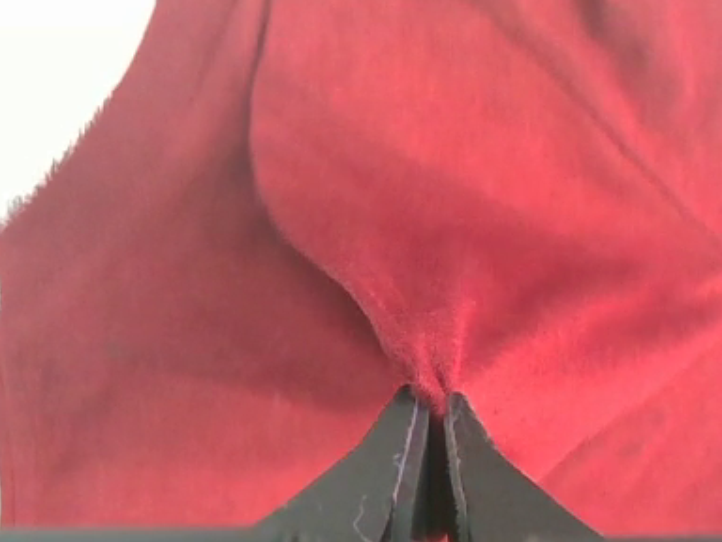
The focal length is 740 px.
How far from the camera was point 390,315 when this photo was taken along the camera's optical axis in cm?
23.4

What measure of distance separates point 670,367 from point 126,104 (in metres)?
0.22

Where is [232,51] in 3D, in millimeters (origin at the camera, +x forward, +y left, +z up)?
(191, 32, 54)

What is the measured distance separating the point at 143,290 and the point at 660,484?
242 mm

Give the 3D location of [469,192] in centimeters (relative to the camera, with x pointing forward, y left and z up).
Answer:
(22.7, -3.3, 2.4)

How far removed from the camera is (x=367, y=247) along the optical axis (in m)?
0.22

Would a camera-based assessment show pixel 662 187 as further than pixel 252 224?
Yes

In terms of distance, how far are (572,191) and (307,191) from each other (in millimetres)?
89

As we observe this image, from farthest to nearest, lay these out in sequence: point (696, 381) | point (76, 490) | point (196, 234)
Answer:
point (696, 381), point (76, 490), point (196, 234)

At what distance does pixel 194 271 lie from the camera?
211 millimetres

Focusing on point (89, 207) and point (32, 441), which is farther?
point (32, 441)

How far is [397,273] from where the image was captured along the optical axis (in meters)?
0.23

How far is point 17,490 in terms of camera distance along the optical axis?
221 millimetres

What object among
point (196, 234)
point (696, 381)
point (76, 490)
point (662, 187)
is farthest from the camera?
point (696, 381)

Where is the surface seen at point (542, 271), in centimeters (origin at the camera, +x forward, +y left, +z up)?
(24.6, -6.1, 0.0)

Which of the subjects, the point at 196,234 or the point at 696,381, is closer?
the point at 196,234

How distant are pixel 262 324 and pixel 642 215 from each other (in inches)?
5.30

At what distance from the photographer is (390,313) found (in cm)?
23.4

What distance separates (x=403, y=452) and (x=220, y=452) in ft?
0.48

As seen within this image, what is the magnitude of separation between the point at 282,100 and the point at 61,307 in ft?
0.26

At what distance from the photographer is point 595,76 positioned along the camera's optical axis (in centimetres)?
22.0

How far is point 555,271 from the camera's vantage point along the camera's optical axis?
0.25m

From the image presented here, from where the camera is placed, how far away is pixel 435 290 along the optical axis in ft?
0.78
